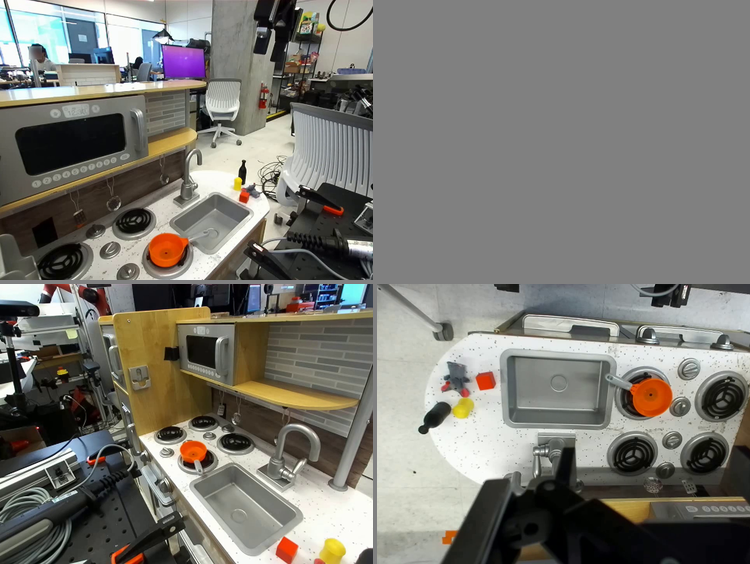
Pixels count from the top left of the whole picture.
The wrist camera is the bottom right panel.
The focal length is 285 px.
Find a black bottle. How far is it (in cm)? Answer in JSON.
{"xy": [436, 415], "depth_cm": 58.5}
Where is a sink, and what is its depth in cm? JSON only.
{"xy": [557, 425], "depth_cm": 68.1}
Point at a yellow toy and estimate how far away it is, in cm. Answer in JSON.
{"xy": [463, 408], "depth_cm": 60.7}
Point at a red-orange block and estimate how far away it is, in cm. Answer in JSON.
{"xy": [486, 381], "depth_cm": 58.3}
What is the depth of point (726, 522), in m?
0.098
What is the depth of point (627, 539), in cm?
7.9
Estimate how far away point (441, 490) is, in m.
1.364
